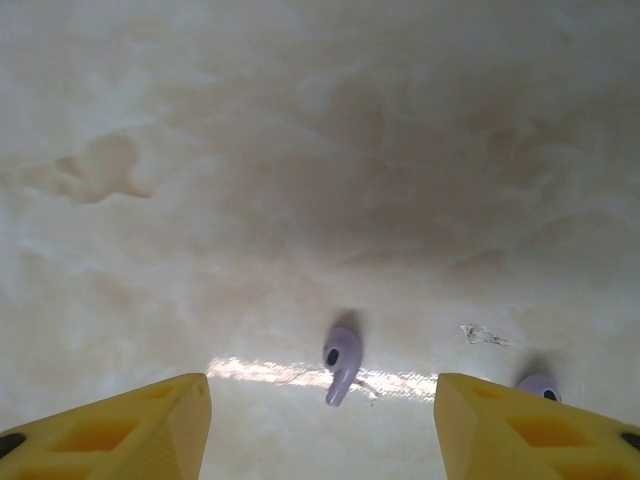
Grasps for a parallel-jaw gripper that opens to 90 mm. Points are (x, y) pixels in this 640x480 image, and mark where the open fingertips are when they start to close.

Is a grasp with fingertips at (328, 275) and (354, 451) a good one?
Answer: Yes

